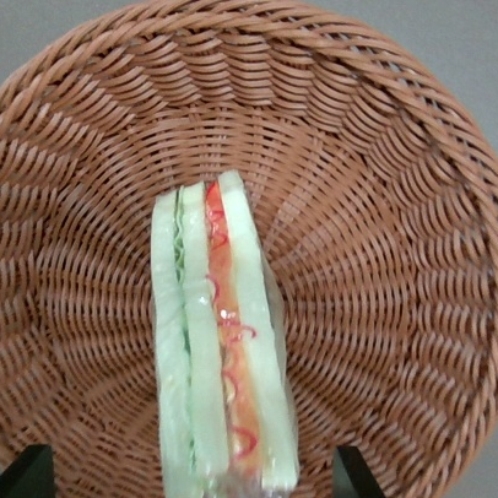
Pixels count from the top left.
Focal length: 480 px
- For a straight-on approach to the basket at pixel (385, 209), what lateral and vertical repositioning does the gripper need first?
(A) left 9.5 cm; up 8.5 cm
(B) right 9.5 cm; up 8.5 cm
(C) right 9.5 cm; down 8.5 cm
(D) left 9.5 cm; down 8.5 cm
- (B)
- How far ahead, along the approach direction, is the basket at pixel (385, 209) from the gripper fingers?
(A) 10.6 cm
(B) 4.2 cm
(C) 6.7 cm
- (A)
